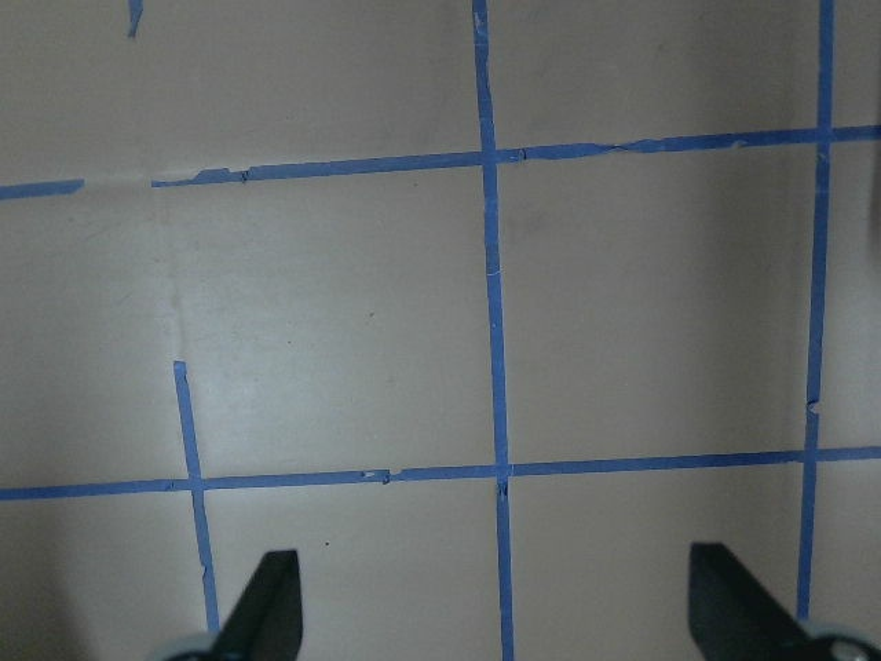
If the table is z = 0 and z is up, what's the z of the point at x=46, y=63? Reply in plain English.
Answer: Its height is 0.0 cm.
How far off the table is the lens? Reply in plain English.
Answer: The camera is at 48.0 cm.
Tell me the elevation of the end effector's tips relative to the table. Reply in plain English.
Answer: The tips are 33.2 cm up.
